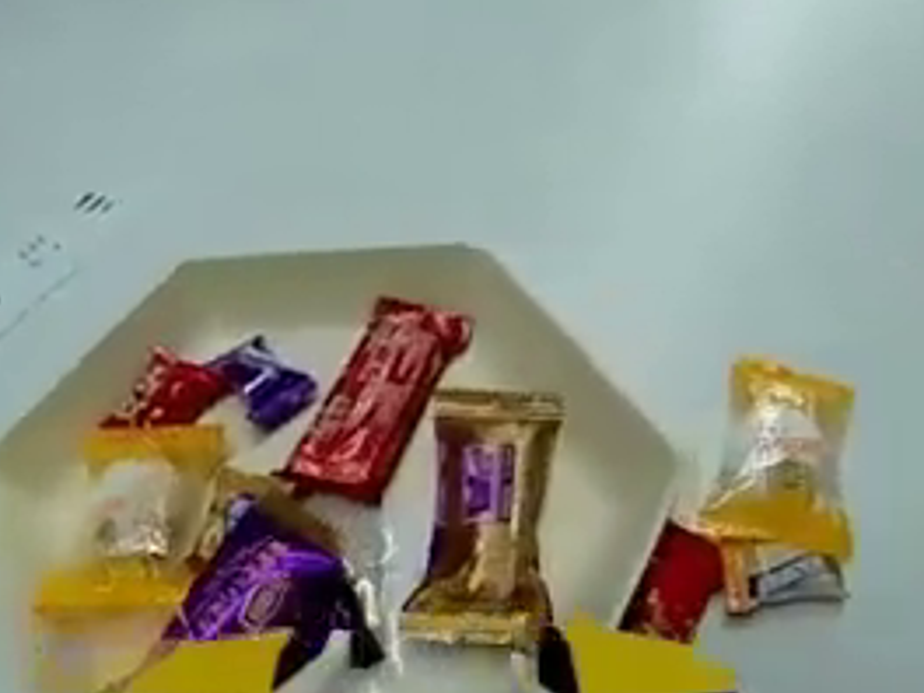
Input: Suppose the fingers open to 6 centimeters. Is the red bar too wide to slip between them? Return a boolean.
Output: false
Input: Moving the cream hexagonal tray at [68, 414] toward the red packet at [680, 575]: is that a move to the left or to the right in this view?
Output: right
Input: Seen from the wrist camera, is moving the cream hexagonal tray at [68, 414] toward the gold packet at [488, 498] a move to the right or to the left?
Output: right
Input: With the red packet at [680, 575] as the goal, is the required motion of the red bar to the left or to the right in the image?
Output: right
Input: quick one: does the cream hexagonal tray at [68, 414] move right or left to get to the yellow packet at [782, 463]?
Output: right
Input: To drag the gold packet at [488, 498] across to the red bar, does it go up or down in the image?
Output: up
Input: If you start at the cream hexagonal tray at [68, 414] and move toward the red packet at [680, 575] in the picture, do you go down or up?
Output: down
